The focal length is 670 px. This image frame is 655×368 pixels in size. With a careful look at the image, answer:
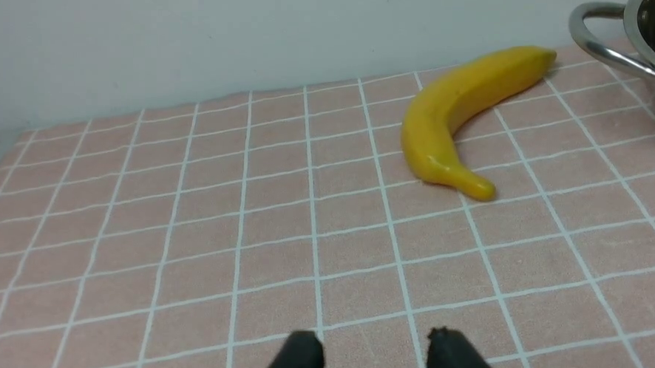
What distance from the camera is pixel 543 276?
0.323 m

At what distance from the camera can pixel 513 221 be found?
0.361m

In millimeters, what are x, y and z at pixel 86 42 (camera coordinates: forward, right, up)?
(532, -185, 109)

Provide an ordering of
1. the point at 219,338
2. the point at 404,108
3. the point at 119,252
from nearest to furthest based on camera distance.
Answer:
the point at 219,338
the point at 119,252
the point at 404,108

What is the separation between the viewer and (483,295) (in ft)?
1.046

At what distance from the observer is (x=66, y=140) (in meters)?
0.535

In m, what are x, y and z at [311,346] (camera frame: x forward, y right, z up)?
(0.105, -0.003, -0.026)

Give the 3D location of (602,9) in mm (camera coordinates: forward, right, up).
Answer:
(410, 170, 107)

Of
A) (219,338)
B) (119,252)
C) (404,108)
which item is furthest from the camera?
(404,108)

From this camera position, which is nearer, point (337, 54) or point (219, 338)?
point (219, 338)

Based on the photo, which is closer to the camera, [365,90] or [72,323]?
[72,323]

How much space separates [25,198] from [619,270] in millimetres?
381

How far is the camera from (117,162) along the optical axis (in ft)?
1.609

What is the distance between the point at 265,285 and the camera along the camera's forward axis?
1.159 feet

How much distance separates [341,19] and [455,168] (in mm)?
193

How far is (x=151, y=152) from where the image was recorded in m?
0.496

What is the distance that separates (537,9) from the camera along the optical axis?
1.701ft

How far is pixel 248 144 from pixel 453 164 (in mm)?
162

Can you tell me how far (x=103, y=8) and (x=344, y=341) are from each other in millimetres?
339

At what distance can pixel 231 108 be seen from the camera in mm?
533

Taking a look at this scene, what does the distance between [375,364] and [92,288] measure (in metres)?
0.173

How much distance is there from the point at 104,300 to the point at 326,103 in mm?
229
